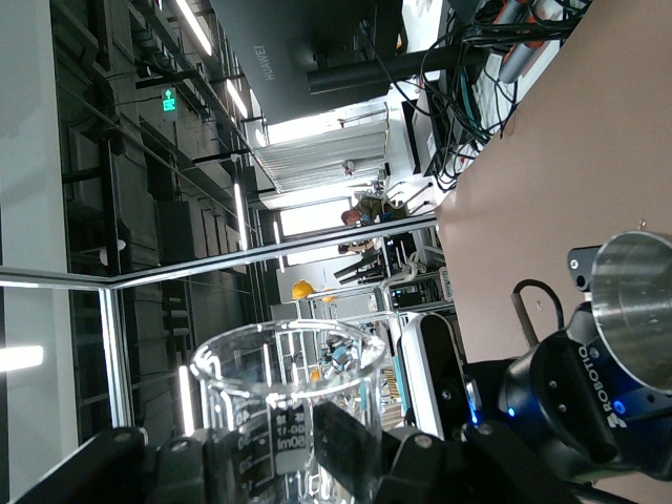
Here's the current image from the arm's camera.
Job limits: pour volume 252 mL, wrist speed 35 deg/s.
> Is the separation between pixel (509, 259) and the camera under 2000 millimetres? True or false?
true
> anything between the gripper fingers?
Yes, a clear glass beaker with white markings.
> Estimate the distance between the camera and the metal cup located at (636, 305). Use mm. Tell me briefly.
That's 192 millimetres.
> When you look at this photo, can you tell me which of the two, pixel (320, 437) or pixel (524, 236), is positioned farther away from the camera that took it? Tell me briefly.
Pixel (524, 236) is deeper.
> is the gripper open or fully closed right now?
Partly open, not fully closed
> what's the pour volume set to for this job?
252 mL
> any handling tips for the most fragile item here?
Grip gently and avoid knocking it
